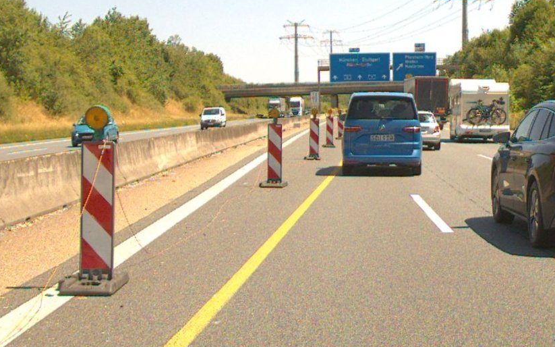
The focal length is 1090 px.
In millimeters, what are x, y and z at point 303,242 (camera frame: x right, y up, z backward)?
(302, -758, -12734)

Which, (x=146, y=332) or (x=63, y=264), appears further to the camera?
(x=63, y=264)

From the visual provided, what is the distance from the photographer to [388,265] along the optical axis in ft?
35.6

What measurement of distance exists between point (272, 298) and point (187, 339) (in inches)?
68.9

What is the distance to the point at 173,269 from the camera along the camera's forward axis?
1056 centimetres

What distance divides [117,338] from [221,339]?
0.68 m

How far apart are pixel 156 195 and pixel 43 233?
581 centimetres

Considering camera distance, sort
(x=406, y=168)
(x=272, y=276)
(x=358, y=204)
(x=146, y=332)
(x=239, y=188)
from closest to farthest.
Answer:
(x=146, y=332) < (x=272, y=276) < (x=358, y=204) < (x=239, y=188) < (x=406, y=168)

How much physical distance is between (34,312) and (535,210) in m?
6.08

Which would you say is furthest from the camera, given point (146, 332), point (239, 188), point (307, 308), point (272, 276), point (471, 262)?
point (239, 188)

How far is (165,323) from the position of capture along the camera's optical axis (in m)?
7.99

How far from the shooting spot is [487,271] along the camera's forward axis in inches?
409

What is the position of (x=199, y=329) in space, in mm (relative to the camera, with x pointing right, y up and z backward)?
(-532, -1028, -7746)

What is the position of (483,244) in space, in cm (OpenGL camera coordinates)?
(235, -78, -1237)

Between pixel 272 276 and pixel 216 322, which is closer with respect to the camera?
pixel 216 322

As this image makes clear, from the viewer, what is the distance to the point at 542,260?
11013mm

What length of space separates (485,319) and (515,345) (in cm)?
97

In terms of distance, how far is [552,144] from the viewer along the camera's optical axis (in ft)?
38.8

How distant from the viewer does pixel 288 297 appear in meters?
9.01

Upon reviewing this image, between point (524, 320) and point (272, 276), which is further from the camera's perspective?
point (272, 276)

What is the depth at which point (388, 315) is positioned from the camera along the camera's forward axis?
323 inches

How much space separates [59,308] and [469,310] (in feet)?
10.7

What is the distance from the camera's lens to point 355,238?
43.0 feet
